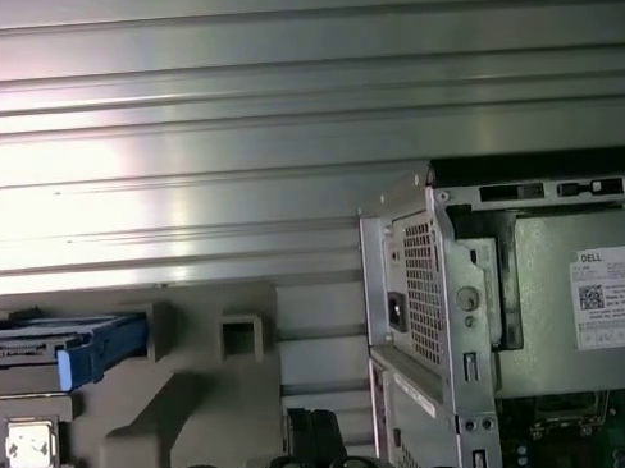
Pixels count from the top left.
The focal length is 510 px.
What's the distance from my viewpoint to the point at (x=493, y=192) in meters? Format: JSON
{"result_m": 0.212}
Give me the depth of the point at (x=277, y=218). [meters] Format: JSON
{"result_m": 0.373}
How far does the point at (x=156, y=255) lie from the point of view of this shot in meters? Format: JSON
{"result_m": 0.365}
